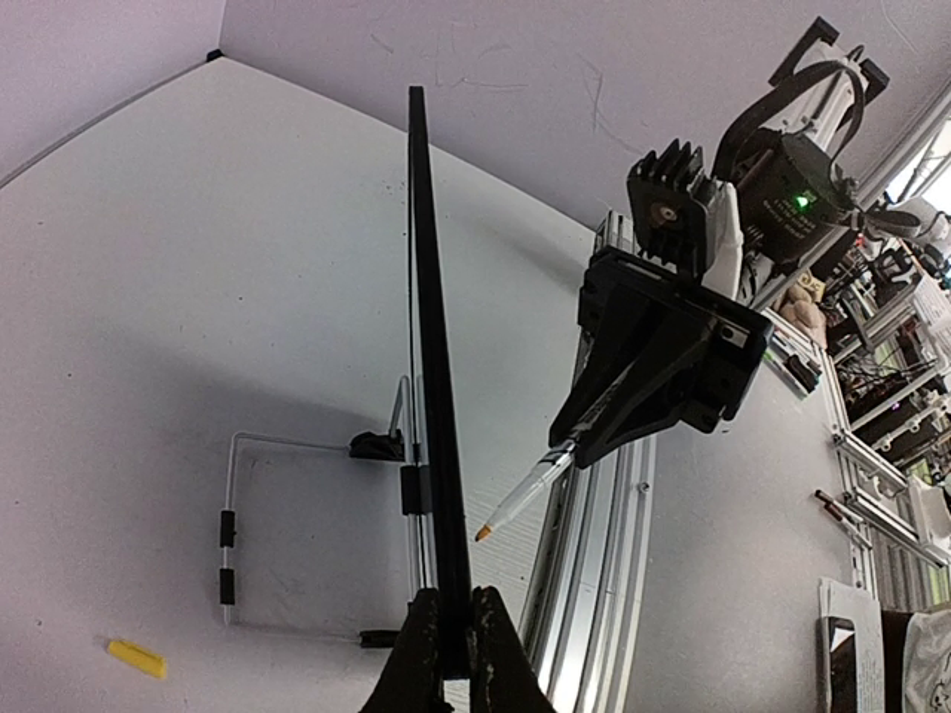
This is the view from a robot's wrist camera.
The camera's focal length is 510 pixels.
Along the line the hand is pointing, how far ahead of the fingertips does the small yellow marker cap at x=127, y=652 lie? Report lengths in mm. 70mm
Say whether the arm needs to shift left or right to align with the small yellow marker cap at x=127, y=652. left
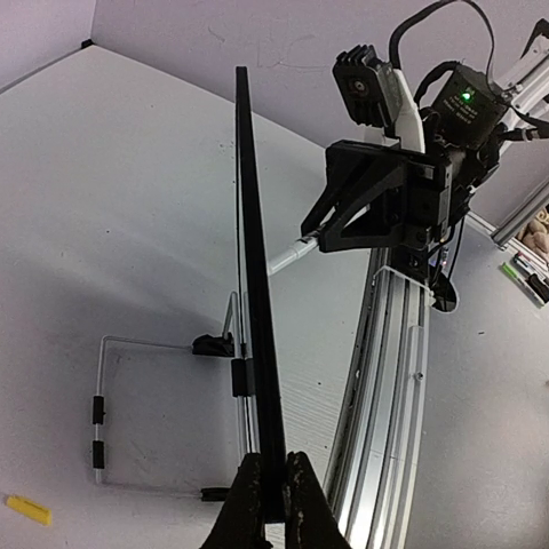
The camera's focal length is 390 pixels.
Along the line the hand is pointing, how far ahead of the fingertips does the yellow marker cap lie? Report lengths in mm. 69mm
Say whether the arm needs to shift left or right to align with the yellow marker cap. left
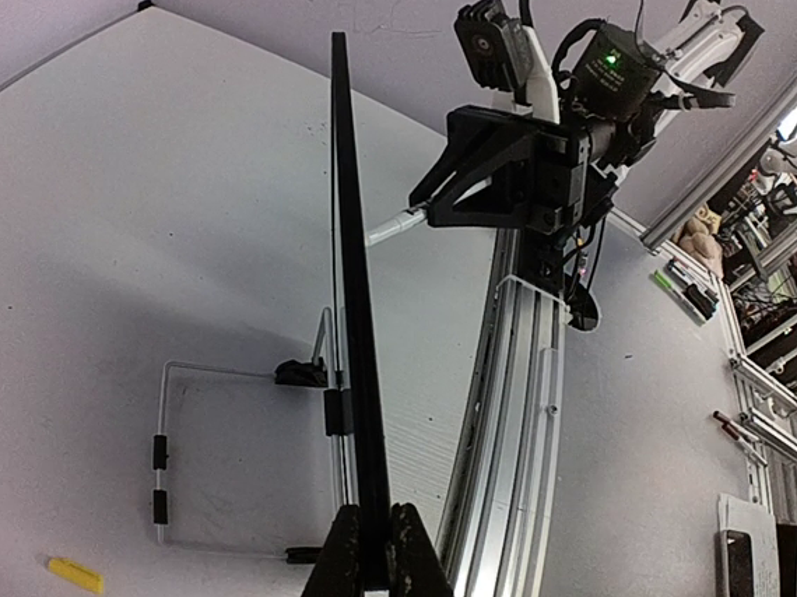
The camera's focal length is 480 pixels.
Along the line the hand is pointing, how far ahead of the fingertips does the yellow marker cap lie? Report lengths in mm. 68mm
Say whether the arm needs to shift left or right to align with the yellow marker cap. left
